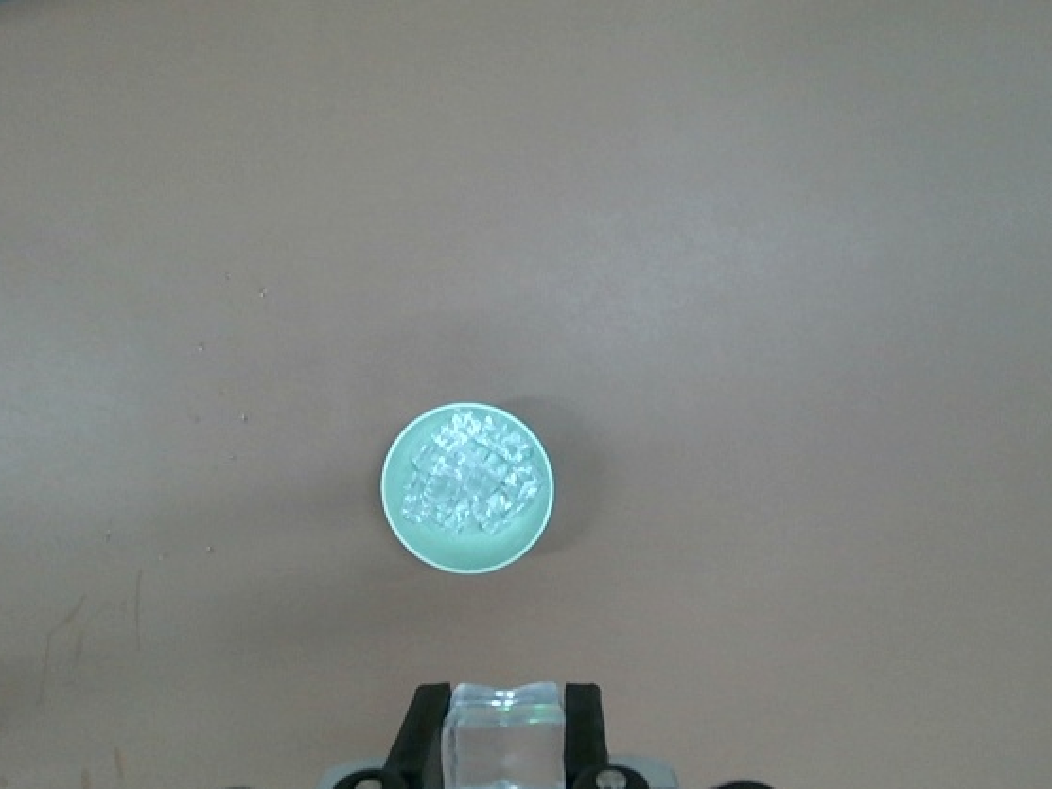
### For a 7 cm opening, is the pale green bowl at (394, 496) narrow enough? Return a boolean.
False

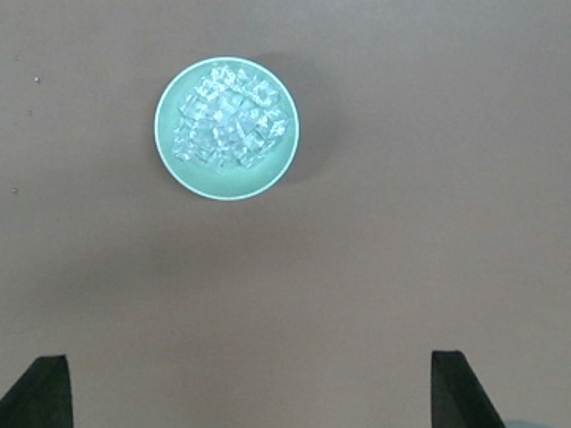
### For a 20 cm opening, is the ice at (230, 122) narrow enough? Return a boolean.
True

